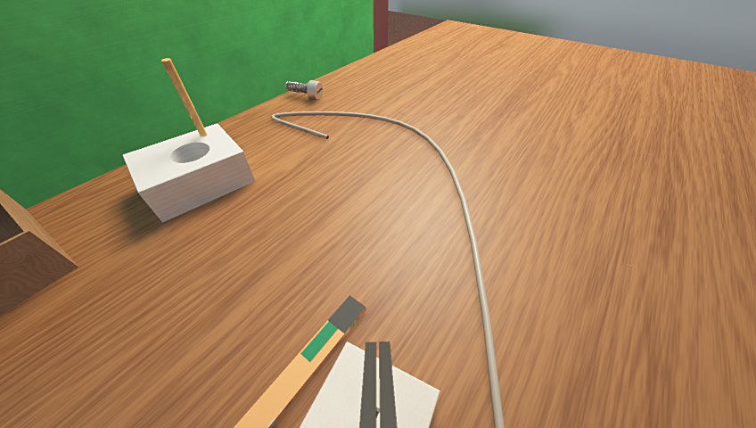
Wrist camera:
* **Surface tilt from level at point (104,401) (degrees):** 0
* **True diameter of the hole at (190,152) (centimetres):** 3.1
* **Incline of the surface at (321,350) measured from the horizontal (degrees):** 0
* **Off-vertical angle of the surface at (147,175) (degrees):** 90
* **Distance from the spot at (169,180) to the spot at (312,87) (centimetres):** 21.4
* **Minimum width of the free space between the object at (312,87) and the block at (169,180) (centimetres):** 13.1
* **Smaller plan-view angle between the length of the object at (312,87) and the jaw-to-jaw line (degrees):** 20
